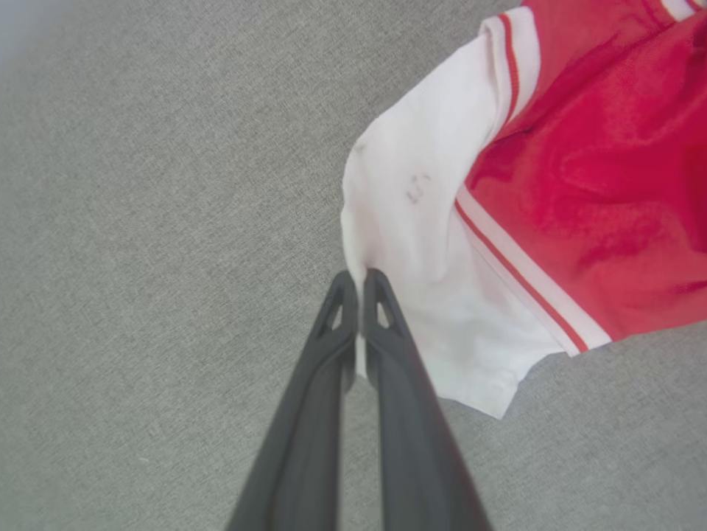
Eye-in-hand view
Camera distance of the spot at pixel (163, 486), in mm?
It's 209 mm away.

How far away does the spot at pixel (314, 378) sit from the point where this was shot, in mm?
The depth is 70 mm.

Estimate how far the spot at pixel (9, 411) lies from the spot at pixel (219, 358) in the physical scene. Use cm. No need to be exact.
About 16 cm.

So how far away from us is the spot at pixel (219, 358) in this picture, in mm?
Maybe 199 mm.

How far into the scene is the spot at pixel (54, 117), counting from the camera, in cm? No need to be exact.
23 cm.

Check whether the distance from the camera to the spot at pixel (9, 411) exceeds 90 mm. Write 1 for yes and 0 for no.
1

